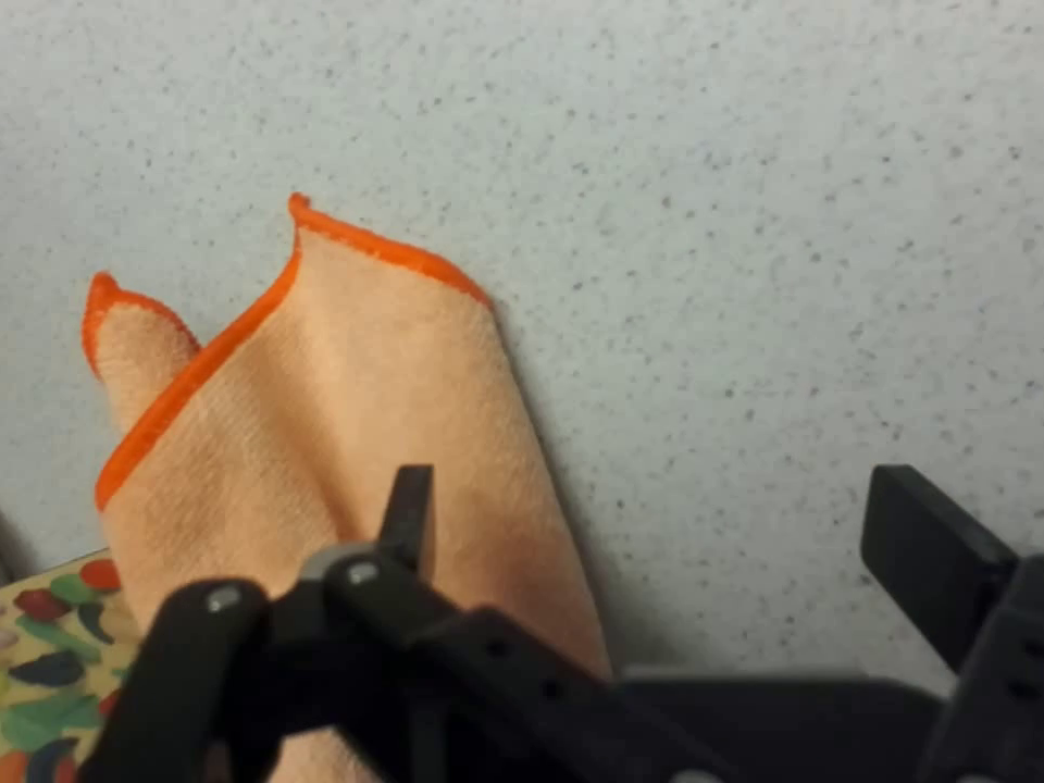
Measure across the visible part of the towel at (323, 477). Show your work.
Real size ≈ 10.2 cm
Edges: (112, 551), (524, 408)
Size in pixels = √((524 - 112)² + (551 - 408)²) = 436 px
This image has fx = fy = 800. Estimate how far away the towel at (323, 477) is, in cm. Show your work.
Depth = focal length × real size / size in pixels = 800 × 10.2 / 436 = 18.7 cm
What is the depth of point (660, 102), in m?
0.180
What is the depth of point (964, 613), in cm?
12.8
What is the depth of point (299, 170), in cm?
22.9
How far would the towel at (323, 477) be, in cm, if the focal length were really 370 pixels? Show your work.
Depth = focal length × real size / size in pixels = 370 × 10.2 / 436 = 8.7 cm
